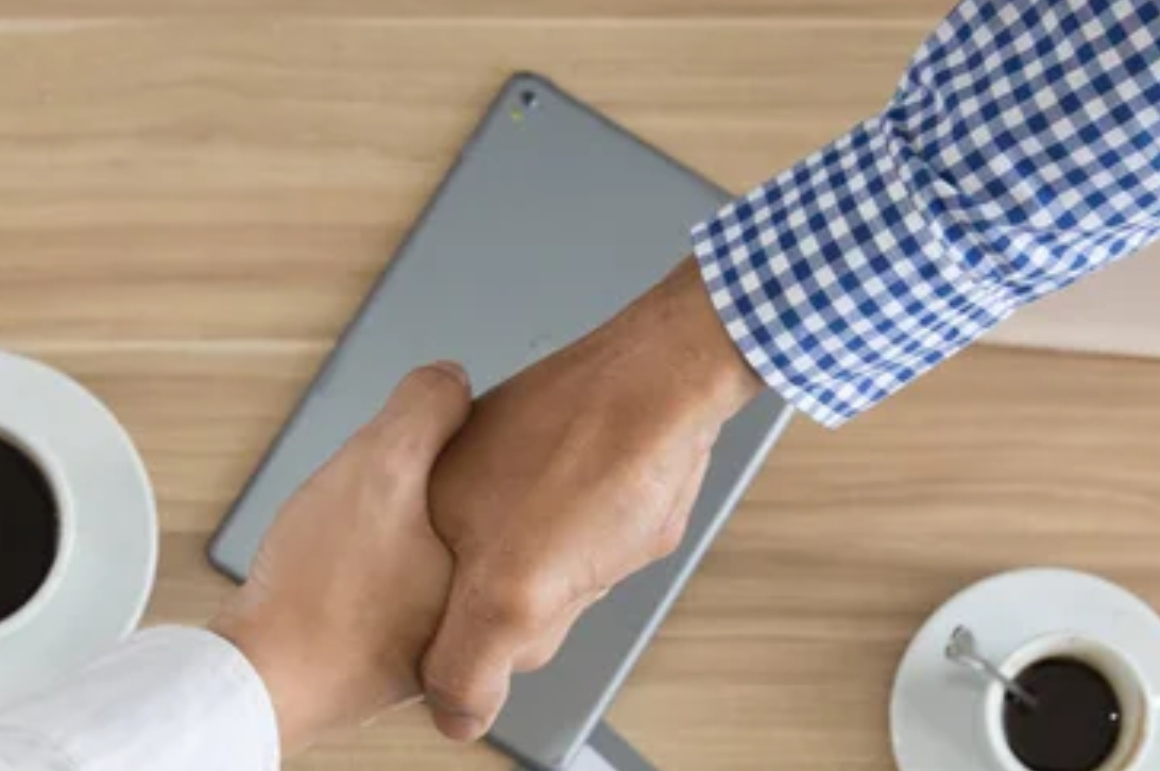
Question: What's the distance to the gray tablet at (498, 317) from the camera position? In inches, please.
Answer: It's 49.3 inches away.

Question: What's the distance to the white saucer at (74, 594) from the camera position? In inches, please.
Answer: It's 47.6 inches away.

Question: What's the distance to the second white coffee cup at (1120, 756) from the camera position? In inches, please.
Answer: It's 48.0 inches away.

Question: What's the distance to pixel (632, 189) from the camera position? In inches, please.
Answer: It's 49.4 inches away.

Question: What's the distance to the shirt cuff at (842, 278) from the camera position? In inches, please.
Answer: It's 45.4 inches away.

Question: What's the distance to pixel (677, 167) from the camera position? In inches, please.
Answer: It's 49.4 inches away.

